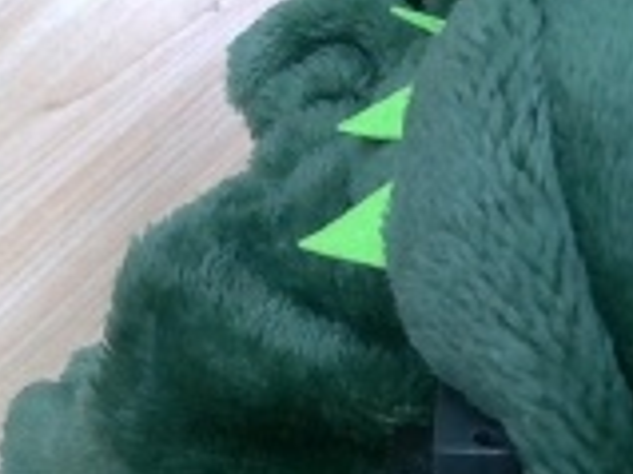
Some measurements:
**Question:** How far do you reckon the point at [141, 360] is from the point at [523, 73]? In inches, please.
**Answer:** 2.6 inches

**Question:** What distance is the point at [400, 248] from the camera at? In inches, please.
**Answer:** 3.4 inches

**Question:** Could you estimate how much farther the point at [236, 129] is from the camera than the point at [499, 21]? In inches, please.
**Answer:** 6.7 inches

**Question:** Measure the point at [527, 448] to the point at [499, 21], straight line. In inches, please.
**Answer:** 1.6 inches

